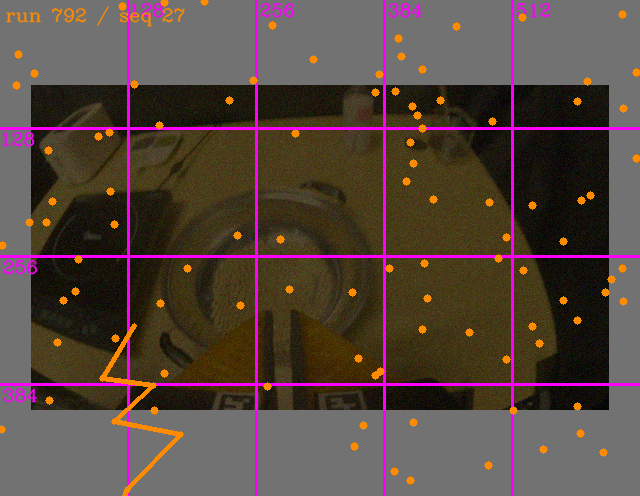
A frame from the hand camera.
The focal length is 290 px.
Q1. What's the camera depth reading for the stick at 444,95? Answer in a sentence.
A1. In camera coordinates, the stick at 444,95 has a depth of 20.1 inches.

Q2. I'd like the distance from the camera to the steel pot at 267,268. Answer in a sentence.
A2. As far as I can tell, the steel pot at 267,268 is 15.8 inches from the camera.

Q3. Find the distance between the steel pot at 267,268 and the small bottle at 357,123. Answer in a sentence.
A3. Between the steel pot at 267,268 and the small bottle at 357,123, the distance is 14.3 inches.

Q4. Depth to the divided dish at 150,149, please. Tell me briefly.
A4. The divided dish at 150,149 sits 23.3 inches from the camera.

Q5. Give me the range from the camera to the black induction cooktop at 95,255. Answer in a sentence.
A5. The camera is separated from the black induction cooktop at 95,255 by 14.0 inches.

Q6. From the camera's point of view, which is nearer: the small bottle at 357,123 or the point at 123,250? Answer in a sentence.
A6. Of the small bottle at 357,123 and the point at 123,250, the one in front from the camera's view is the point at 123,250.

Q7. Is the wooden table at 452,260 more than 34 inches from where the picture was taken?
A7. no

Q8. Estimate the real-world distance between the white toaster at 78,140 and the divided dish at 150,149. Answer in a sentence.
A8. The vector from the white toaster at 78,140 to the divided dish at 150,149 has a length of 8.1 inches.

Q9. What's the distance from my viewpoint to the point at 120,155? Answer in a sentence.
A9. The image puts the point at 120,155 at a depth of 23.8 inches.

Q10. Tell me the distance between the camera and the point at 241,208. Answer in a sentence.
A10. The point at 241,208 lies at roughly 15.9 inches from the camera.

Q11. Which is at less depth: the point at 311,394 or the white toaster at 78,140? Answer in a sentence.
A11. The point at 311,394 and the white toaster at 78,140 differ in depth, and the closer of them is the point at 311,394.

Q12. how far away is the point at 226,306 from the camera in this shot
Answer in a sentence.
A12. Measured from the camera, the point at 226,306 is 14.4 inches away.

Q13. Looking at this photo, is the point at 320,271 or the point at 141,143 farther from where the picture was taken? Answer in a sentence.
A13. Checking the point at 320,271 against the point at 141,143, the farther from the camera turns out to be the point at 141,143.

